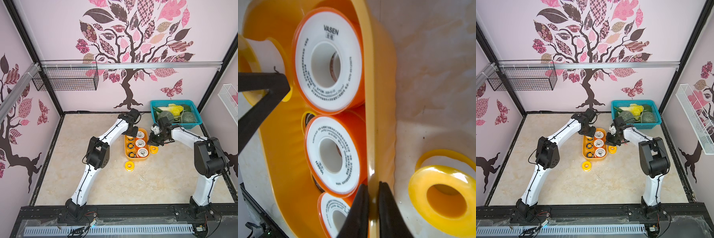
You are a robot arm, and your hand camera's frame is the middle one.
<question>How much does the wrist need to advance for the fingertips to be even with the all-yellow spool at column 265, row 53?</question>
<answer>~2.6 in</answer>
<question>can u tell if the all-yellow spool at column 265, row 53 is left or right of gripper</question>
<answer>left</answer>
